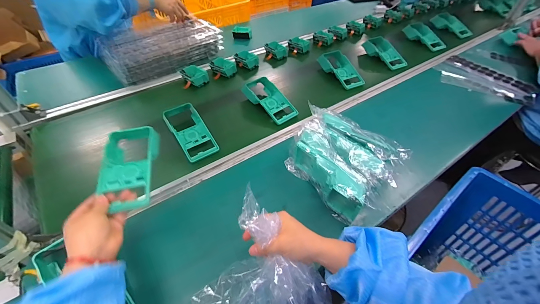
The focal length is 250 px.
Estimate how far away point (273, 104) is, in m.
0.720
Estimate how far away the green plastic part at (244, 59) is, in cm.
91.3
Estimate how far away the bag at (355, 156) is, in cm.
55.5
